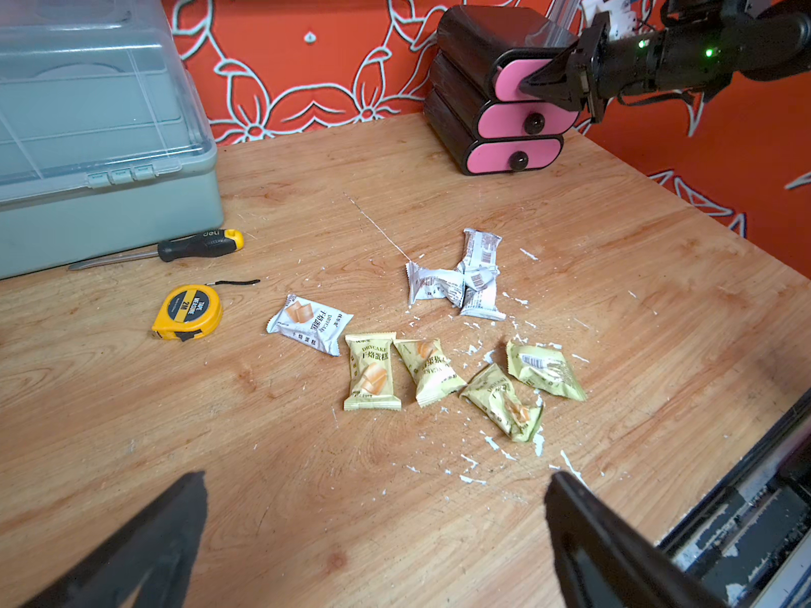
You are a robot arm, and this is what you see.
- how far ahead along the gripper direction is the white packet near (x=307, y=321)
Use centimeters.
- roughly 25.4 cm
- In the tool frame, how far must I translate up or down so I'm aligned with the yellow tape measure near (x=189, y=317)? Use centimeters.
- down by 9.2 cm
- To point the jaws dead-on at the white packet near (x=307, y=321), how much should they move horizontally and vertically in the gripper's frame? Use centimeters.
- left by 6.9 cm; down by 10.4 cm
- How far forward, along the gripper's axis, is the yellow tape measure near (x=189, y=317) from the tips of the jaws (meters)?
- roughly 0.242 m
